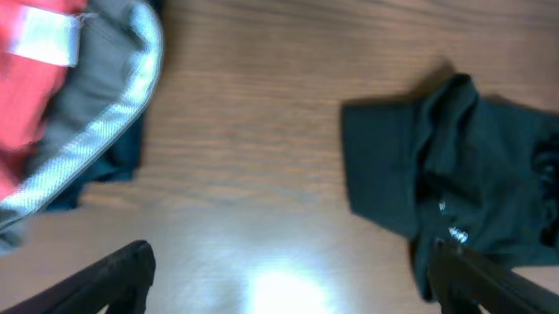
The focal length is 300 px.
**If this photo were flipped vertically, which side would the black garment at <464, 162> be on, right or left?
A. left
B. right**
B.

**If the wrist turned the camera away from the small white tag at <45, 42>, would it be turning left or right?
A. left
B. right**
B.

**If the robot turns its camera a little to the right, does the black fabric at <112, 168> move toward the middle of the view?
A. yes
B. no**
B.

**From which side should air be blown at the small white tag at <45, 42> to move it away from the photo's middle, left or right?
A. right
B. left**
A.

